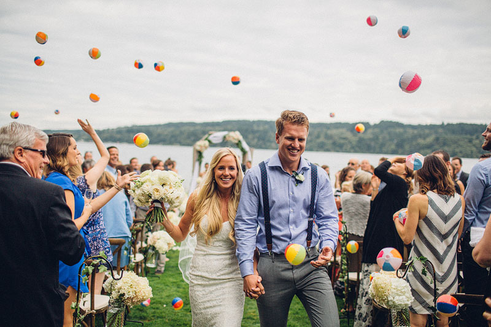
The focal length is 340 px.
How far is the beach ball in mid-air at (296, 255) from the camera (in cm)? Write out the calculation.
Endpoints: (295, 243), (295, 265)
Real size: about 17.7 cm
Size in pixels = 265 - 243 = 22 px
Depth = focal length * real size / size in pixels = 340 * 17.7 / 22 = 273.5 cm
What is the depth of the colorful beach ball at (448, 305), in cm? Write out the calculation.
Endpoints: (435, 306), (458, 306)
Real size: about 18.3 cm
Size in pixels = 458 - 435 = 23 px
Depth = focal length * real size / size in pixels = 340 * 18.3 / 23 = 270.5 cm
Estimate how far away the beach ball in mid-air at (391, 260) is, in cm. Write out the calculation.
Endpoints: (376, 259), (402, 259)
Real size: about 27.1 cm
Size in pixels = 402 - 376 = 26 px
Depth = focal length * real size / size in pixels = 340 * 27.1 / 26 = 354.4 cm
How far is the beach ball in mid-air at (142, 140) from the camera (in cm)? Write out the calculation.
Endpoints: (133, 140), (149, 140)
Real size: about 21.6 cm
Size in pixels = 149 - 133 = 16 px
Depth = focal length * real size / size in pixels = 340 * 21.6 / 16 = 459.0 cm
